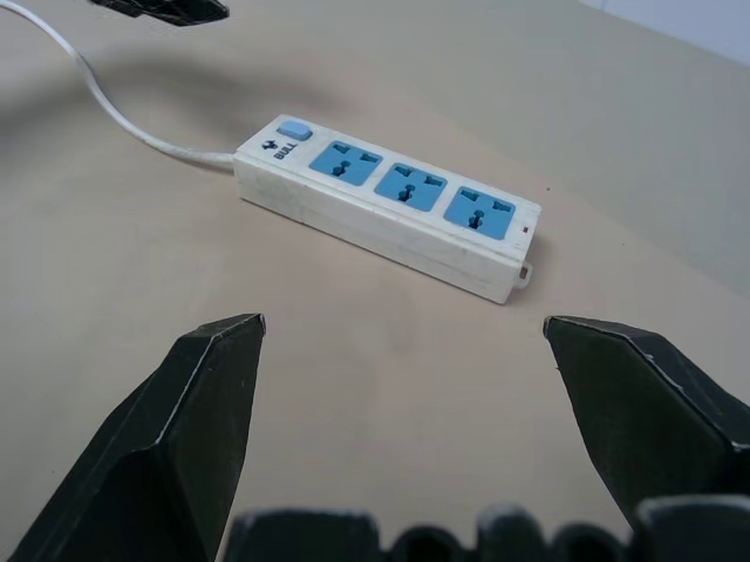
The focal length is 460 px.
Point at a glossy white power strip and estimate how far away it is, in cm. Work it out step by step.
Position in the image: (277, 180)
Edges: (244, 144), (525, 256)
Span in the image = sqrt((525 - 244)^2 + (256 - 144)^2) = 302 px
True span ≈ 17.6 cm
Depth = focal length * true span / span in the image = 460 * 17.6 / 302 = 26.8 cm
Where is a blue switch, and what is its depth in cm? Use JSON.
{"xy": [295, 129], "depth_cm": 29.2}
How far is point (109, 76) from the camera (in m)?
0.378
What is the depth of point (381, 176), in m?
0.275
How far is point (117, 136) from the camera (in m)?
0.331
